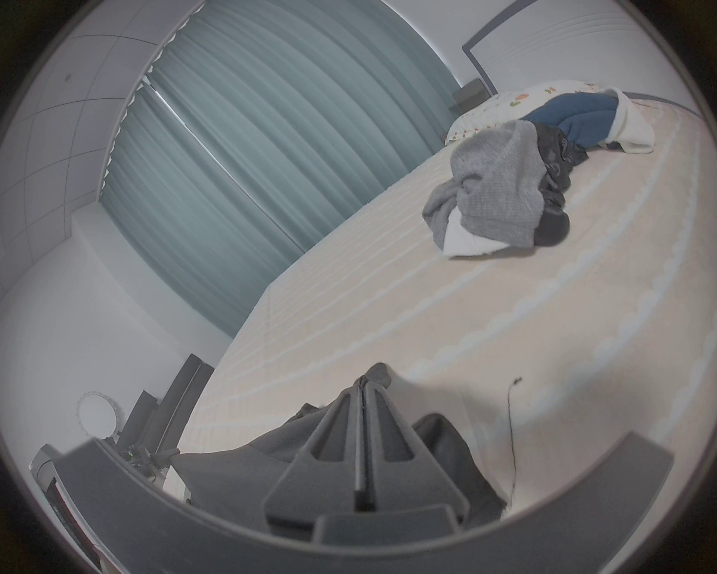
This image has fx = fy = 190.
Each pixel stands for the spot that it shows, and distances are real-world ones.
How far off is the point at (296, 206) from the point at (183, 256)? 53.5 inches
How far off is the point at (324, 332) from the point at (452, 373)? 9.6 inches
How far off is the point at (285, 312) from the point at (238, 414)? 13.0 inches
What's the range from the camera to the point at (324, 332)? 13.7 inches
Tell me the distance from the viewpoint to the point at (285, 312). 23.6 inches
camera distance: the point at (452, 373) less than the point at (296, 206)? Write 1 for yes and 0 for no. 1
